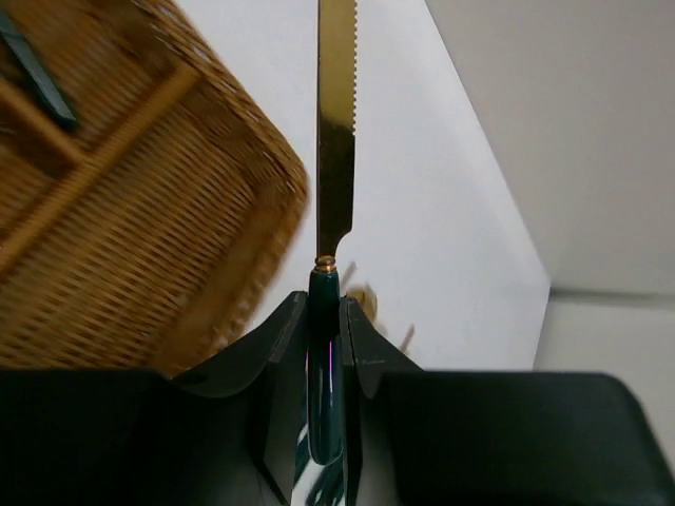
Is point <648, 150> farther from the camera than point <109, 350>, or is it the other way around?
Between point <648, 150> and point <109, 350>, the one lying at greater depth is point <648, 150>.

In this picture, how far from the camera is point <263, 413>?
The depth of point <263, 413> is 6.6 cm.

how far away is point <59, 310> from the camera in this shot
The range from the camera to point <59, 310> is 23.7 cm.

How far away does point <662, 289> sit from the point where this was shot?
The camera is separated from point <662, 289> by 77.9 cm.

